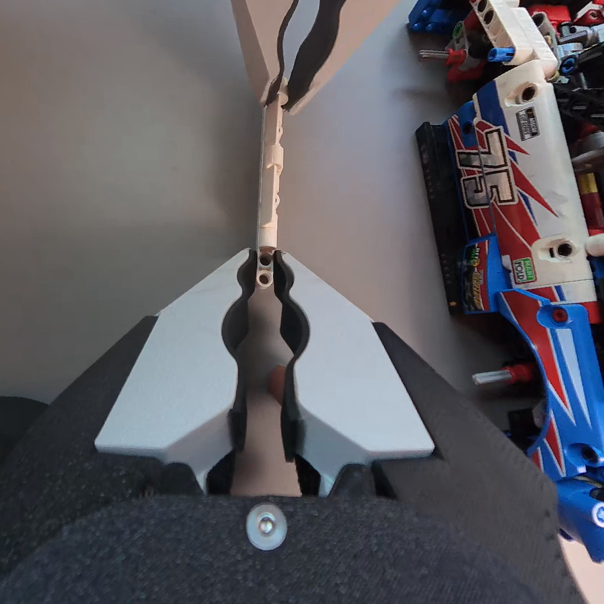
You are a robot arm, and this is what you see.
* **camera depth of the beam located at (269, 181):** 14.0 centimeters
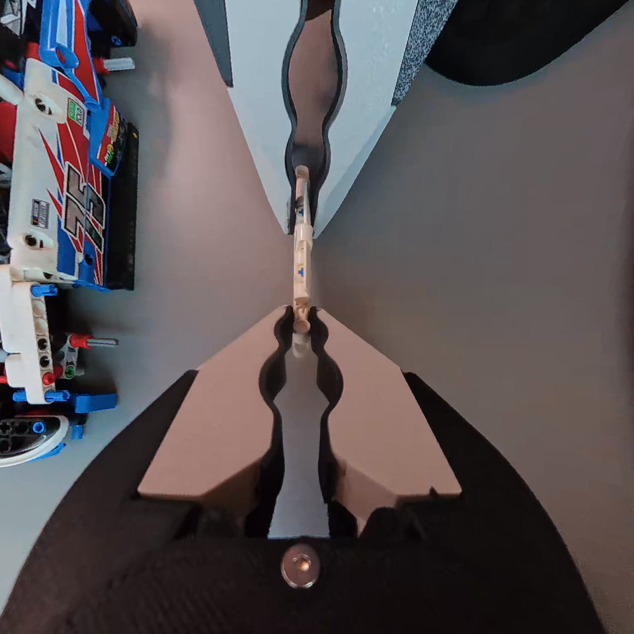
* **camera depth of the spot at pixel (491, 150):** 18.7 centimeters
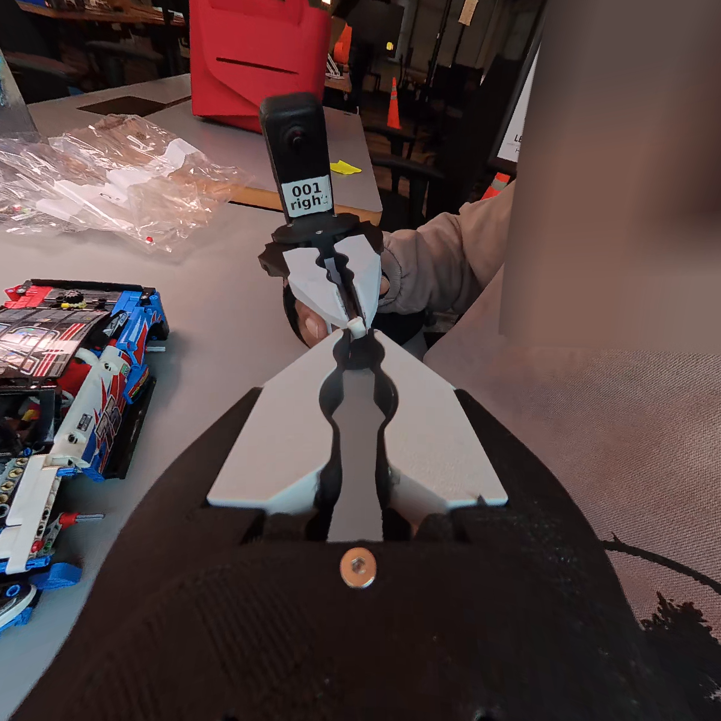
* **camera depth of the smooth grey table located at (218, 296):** 39.4 centimeters
